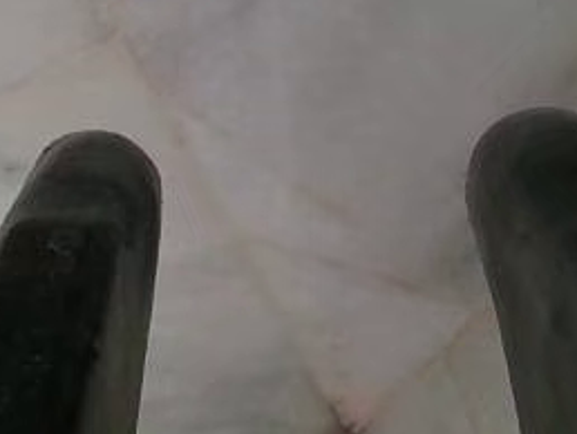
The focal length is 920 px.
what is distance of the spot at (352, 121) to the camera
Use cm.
71.1 centimeters

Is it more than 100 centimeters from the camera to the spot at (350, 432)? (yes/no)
no

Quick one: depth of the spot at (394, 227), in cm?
70.4 centimeters

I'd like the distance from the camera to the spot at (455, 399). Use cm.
69.2 centimeters

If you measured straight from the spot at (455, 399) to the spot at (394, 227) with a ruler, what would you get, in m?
0.134 meters

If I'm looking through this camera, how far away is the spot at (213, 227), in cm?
67.8 centimeters

